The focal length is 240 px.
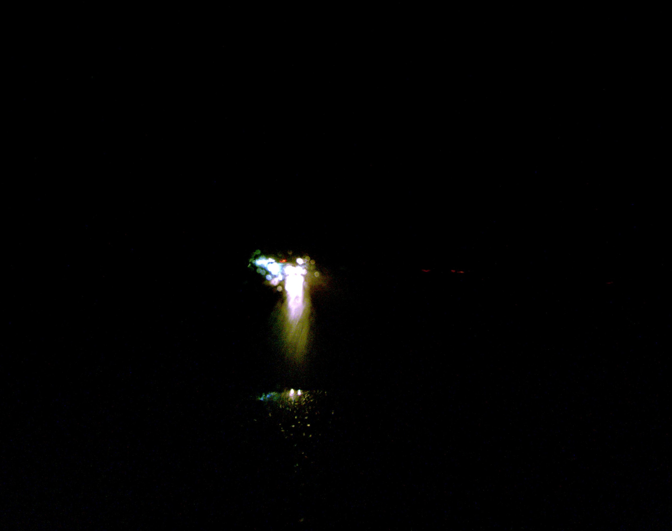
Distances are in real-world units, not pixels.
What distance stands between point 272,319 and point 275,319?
0.19 m

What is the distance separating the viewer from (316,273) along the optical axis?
3505cm

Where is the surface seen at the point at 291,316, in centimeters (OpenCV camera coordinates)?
(-156, 164, 802)

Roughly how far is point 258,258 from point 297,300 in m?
22.5

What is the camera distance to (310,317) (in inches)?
306

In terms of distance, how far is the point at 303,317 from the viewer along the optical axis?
767 centimetres

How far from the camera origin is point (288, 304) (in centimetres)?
1061

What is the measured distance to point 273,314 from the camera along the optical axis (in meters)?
8.44

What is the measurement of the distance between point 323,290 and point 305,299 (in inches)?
130

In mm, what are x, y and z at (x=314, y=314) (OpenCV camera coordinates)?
(-801, 1595, 8183)

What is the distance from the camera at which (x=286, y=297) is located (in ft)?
42.0

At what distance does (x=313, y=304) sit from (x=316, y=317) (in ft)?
8.55

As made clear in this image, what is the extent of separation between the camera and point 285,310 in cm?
920

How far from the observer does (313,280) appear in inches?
920

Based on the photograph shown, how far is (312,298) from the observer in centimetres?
1220

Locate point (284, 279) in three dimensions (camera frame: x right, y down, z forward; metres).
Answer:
(-5.61, 1.26, 25.13)
